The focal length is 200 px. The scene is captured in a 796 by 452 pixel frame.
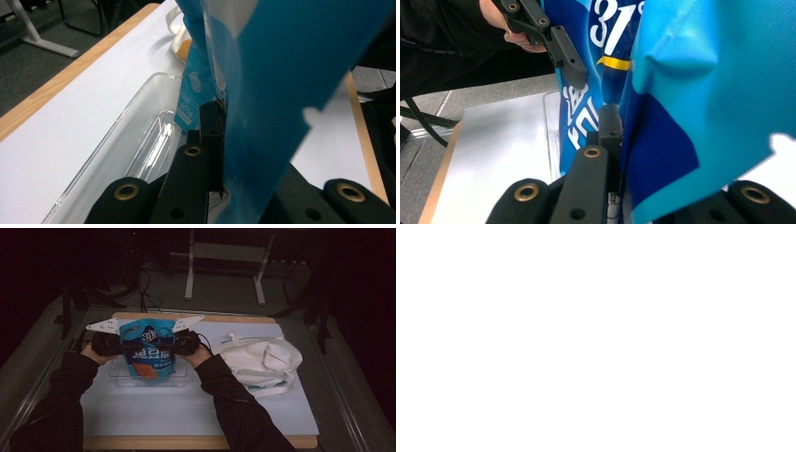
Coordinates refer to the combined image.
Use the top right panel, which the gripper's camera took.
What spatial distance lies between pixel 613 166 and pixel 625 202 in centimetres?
1.5

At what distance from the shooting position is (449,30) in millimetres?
227

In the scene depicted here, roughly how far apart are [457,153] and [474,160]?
0.123 feet

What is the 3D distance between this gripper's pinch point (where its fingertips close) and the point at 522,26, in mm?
109

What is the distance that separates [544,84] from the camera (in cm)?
145.0

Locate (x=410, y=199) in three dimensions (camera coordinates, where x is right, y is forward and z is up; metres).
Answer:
(-0.874, 0.947, -0.410)

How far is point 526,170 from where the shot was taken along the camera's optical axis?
284 mm

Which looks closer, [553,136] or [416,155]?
[553,136]

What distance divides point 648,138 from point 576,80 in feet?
0.311

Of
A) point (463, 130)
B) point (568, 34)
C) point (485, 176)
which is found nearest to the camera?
point (568, 34)

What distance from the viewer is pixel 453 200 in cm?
26.3

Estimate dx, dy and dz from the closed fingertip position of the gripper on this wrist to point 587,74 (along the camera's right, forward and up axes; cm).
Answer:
(-1.6, 2.8, 3.3)

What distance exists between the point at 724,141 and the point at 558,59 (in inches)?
5.02

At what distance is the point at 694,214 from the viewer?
54 mm

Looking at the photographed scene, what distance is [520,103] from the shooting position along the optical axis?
0.387 metres

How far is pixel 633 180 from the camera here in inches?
2.75

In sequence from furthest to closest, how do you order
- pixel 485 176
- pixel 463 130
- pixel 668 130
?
pixel 463 130 > pixel 485 176 > pixel 668 130

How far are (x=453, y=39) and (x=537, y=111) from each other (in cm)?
16.8

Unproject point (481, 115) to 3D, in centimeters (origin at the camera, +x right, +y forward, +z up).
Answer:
(-21.3, 37.2, -0.6)

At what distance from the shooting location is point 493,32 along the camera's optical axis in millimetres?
236

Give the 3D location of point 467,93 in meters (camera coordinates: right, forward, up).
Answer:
(-0.961, 1.493, 0.140)

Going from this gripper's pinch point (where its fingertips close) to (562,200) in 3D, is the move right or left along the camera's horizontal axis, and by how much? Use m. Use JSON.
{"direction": "left", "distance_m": 0.019}

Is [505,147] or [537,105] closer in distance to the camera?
[505,147]

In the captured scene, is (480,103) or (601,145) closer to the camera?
(601,145)

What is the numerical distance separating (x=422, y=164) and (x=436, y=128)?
9.83 inches

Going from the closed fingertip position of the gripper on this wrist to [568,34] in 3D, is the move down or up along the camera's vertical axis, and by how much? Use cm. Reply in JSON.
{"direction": "up", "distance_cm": 6.4}

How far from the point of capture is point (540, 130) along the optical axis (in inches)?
13.09
